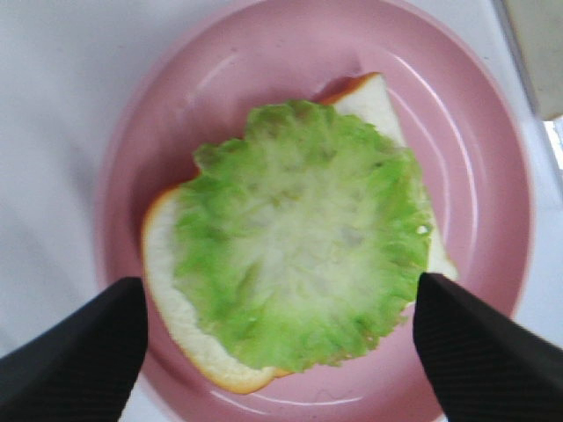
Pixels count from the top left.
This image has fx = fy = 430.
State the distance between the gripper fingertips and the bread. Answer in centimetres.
10.5

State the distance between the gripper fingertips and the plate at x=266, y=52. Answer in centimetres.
11.2

